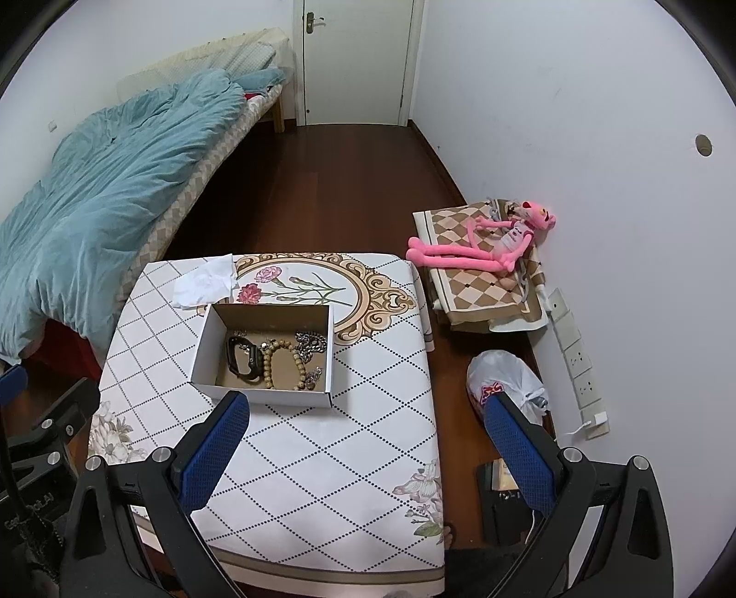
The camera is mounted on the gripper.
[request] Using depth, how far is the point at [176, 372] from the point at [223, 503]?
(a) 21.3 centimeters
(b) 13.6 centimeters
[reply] a
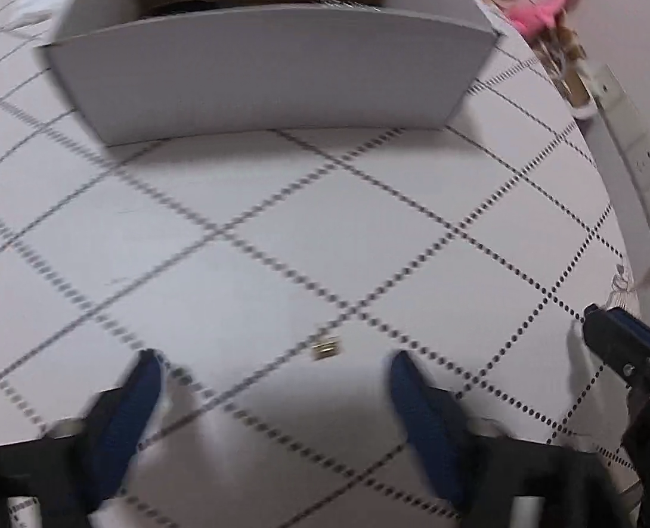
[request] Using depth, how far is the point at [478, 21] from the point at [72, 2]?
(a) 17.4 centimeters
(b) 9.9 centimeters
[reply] a
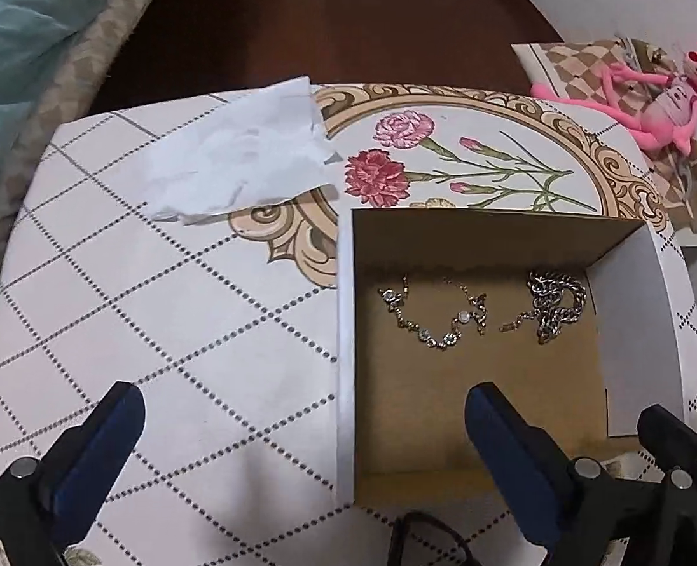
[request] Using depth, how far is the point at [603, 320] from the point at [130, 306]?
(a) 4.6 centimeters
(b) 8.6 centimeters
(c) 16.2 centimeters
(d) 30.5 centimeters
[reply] d
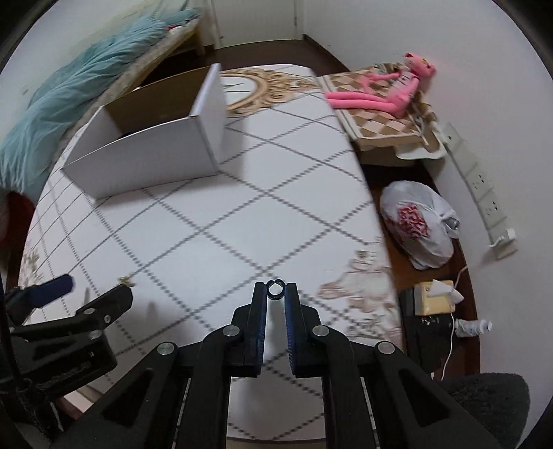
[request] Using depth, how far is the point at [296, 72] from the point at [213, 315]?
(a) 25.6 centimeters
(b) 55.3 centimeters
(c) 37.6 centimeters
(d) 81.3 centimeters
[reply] c
